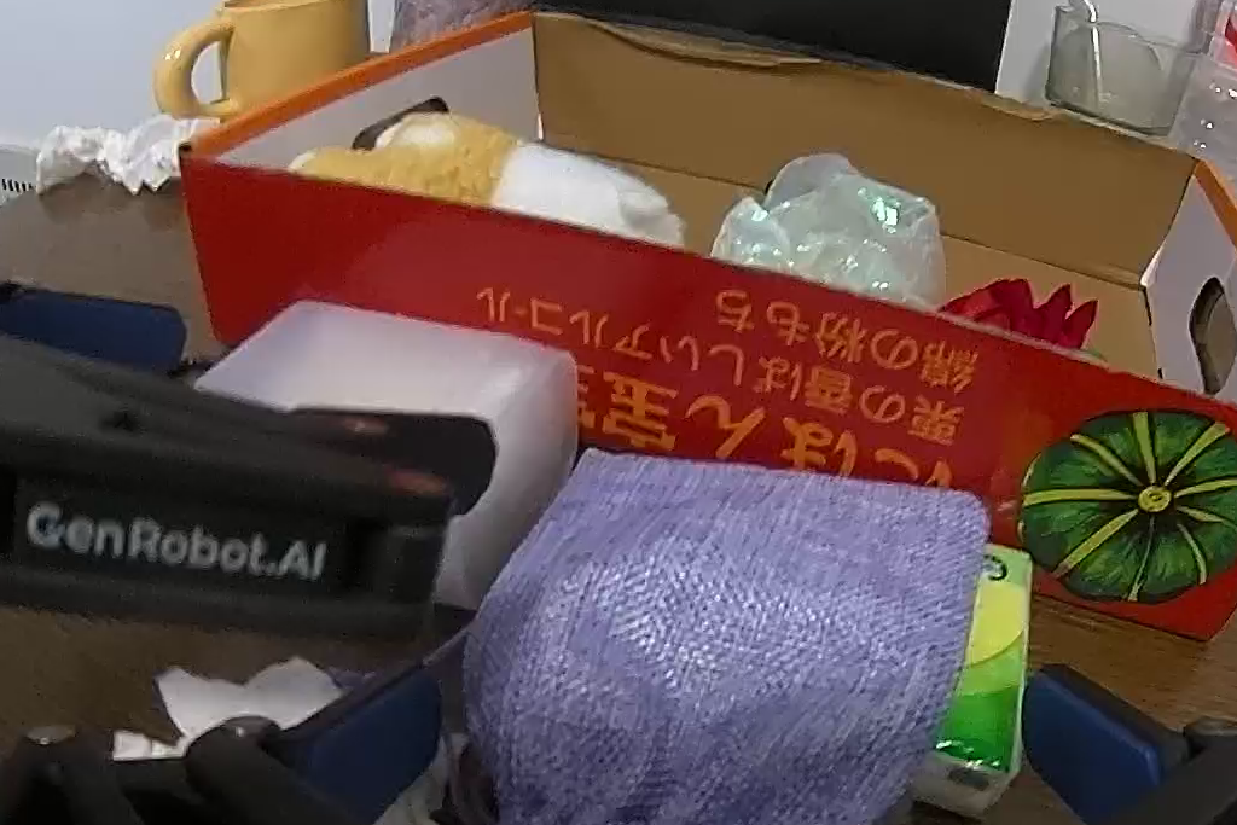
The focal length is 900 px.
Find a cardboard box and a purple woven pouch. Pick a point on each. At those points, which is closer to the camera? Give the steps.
Cardboard box: pixel (1151, 466), depth ≈ 18.6 cm
Purple woven pouch: pixel (708, 669), depth ≈ 15.0 cm
Depths: 15.0 < 18.6
Closer to the camera: purple woven pouch
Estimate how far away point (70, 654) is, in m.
0.167
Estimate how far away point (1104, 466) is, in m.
0.191
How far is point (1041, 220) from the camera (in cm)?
37.9
